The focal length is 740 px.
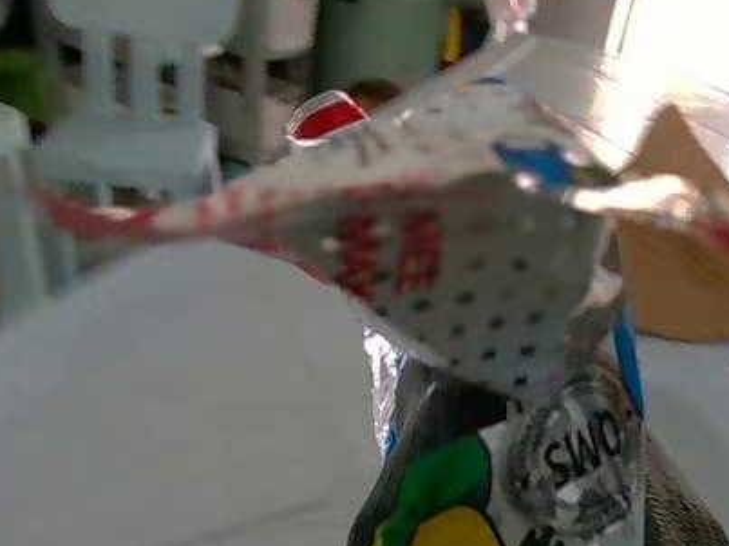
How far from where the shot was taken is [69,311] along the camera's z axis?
207mm

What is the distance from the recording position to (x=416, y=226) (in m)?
0.066

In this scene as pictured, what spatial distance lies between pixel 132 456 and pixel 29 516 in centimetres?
2.2

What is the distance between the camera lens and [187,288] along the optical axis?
22.3cm

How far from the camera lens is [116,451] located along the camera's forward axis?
0.162 m

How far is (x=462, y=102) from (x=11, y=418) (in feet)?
0.449

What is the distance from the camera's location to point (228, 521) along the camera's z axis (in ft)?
0.485

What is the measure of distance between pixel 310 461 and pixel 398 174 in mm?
111

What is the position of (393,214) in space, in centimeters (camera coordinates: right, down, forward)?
(0.3, -0.5, 6.7)

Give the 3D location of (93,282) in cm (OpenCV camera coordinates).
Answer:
(-7.7, 0.3, 22.0)

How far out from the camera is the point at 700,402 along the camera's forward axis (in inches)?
7.88

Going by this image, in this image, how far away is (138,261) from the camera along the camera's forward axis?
0.234 meters

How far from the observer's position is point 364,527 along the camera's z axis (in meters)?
0.067
